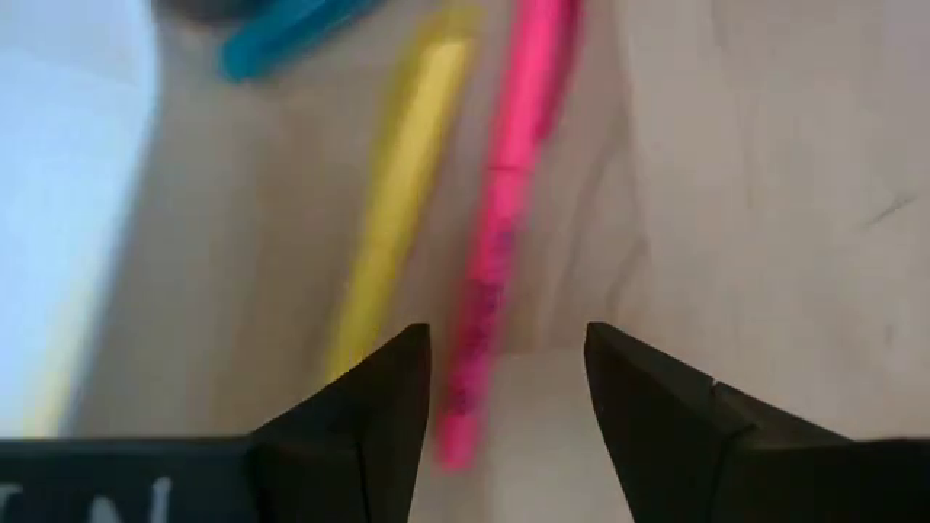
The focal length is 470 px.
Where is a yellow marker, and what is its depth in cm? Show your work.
Location: (433, 66)
Edges: (373, 186), (423, 201)
Size in pixels = sqrt((423 - 373)^2 + (201 - 186)^2) = 52 px
True size: about 1.3 cm
Distance from the camera = focal length * true size / size in pixels = 470 * 1.3 / 52 = 11.8 cm
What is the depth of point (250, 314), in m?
0.12
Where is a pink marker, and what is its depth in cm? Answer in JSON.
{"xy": [544, 41], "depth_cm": 11.4}
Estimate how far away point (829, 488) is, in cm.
4.4
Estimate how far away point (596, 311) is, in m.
0.12
